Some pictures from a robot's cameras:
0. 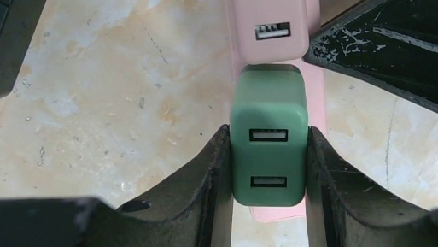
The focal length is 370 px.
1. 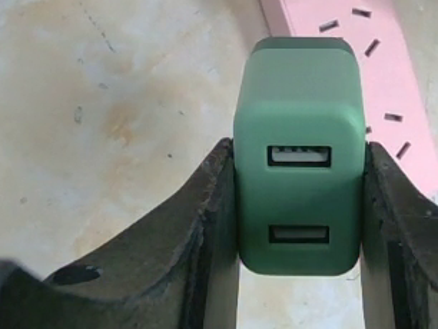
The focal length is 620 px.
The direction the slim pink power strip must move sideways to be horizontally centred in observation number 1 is left.
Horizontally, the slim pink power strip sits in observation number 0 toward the right.
